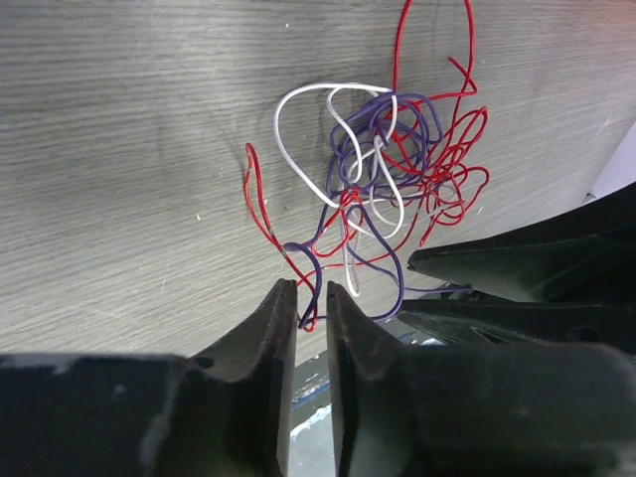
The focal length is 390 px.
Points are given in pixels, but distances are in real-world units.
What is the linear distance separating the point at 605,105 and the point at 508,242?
36.1 centimetres

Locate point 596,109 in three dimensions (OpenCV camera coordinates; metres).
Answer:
(0.294, -0.139, 0.409)

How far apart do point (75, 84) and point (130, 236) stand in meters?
0.060

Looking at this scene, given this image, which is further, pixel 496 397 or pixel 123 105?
pixel 123 105

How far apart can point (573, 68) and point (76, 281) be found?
382mm

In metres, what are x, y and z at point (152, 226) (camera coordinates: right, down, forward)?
(-0.068, -0.006, 0.159)

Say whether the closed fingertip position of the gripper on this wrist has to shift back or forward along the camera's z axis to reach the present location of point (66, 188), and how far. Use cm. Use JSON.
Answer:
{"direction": "back", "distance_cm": 1.9}

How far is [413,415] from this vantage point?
0.035 metres

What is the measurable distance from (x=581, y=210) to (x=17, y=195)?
0.215 meters

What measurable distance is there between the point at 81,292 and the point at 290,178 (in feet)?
0.339

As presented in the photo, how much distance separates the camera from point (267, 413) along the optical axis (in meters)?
0.061

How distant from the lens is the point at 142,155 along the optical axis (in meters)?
0.140

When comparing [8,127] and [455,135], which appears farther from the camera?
[455,135]

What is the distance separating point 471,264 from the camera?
195 millimetres

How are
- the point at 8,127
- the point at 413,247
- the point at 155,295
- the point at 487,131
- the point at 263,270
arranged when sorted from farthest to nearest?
1. the point at 413,247
2. the point at 487,131
3. the point at 263,270
4. the point at 155,295
5. the point at 8,127

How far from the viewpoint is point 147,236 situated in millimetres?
161

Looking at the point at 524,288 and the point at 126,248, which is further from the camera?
the point at 524,288

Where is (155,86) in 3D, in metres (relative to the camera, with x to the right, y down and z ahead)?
(-0.055, -0.051, 0.129)

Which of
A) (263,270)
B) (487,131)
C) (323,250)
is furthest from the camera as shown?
(487,131)

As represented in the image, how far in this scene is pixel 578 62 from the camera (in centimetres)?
31.7

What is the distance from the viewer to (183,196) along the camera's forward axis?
0.526 ft

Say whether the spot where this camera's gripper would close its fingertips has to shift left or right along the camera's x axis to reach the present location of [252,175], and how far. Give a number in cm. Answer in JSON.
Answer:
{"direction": "left", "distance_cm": 2.7}

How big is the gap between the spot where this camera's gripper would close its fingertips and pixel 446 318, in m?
0.068

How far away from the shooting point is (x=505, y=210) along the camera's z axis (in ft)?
1.347

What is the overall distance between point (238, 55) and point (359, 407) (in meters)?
0.132

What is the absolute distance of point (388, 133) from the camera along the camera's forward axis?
7.66 inches

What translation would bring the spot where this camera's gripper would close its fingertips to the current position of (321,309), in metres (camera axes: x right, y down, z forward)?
(0.005, 0.033, 0.139)
